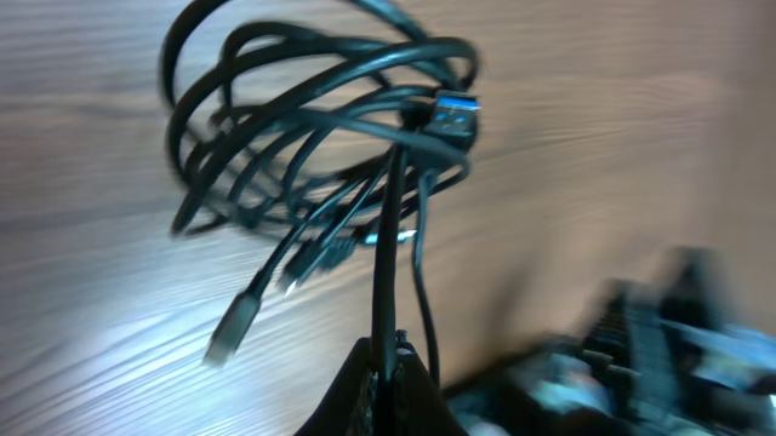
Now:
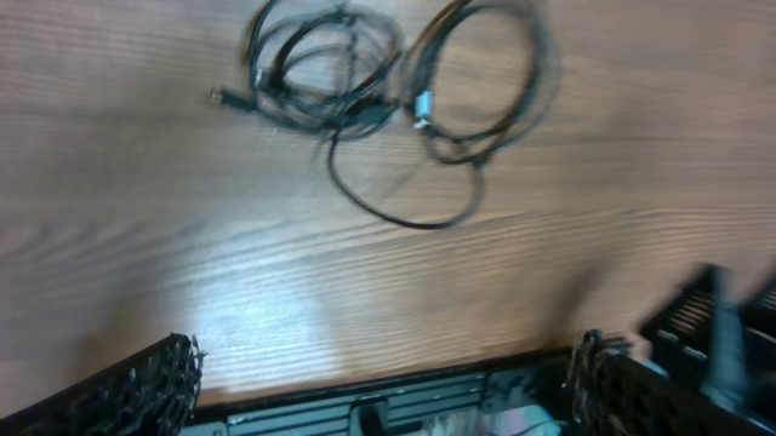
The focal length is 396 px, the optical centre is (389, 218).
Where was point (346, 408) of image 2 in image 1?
out of view
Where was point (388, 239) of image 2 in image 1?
[305, 296]
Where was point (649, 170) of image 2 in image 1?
[555, 173]
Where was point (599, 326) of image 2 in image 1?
[533, 327]
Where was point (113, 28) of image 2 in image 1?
out of view
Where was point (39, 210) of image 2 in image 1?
out of view
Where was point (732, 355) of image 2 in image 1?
[658, 366]
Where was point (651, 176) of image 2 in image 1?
[558, 178]
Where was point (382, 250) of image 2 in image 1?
[300, 309]
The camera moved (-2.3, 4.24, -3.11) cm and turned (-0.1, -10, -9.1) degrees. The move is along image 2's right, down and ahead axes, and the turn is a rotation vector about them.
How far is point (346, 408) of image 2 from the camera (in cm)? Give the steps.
Same point in image 1: out of view, so can't triangulate
Depth by eye ≈ 44.3 cm
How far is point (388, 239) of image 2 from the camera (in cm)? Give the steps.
Same point in image 1: (305, 296)
Lens distortion: small
Without the rotation = (305, 296) rotated by (0.1, 10, 9.1) degrees = (364, 285)
Parallax in y = 285 - 239 = 46 px
Pixels from centre = 285 - 218 = 67 px
Depth = (focal length · move down - pixels from centre · move ahead) / parallax = (396 · 4.24 - 67 · (-3.11)) / 46 = (1679.04 - (-208.37)) / 46 = 1887.41 / 46 = 41.0 cm
